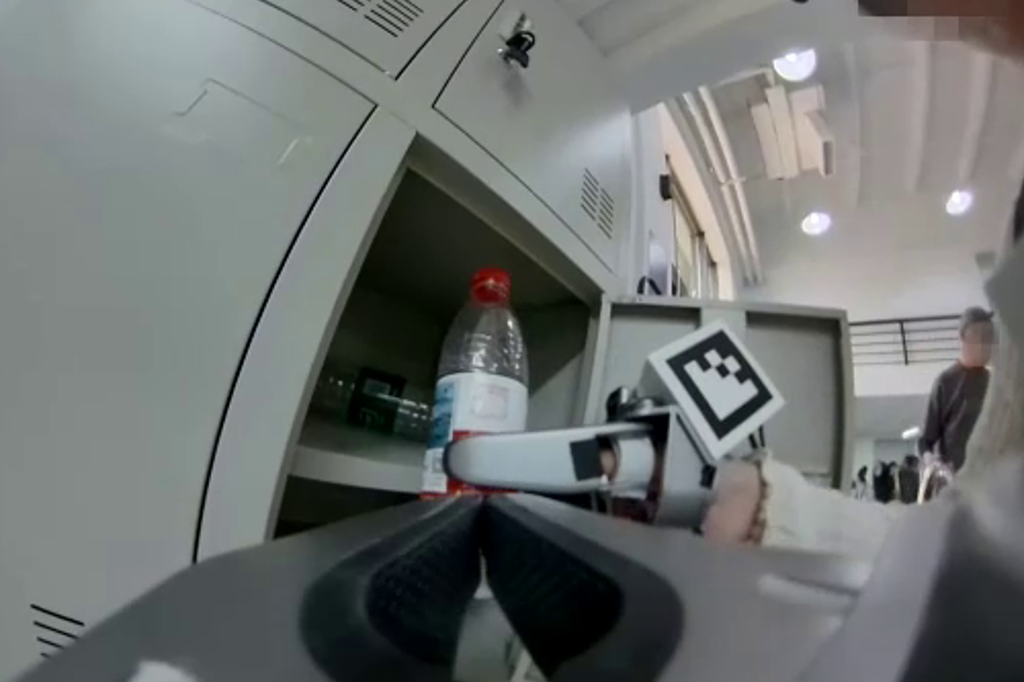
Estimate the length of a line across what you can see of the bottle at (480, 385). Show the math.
Actual size ≈ 5.9 cm
Edges: (436, 379), (528, 393)
Size in the image = √((528 - 436)² + (393 - 379)²) = 93 px
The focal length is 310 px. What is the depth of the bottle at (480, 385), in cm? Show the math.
Depth = focal length × actual size / size in the image = 310 × 5.9 / 93 = 19.7 cm
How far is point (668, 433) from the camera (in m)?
0.132
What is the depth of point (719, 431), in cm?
12.5
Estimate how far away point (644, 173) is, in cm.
165.5
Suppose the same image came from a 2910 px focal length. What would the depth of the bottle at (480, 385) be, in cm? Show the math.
Depth = focal length × actual size / size in the image = 2910 × 5.9 / 93 = 184.6 cm
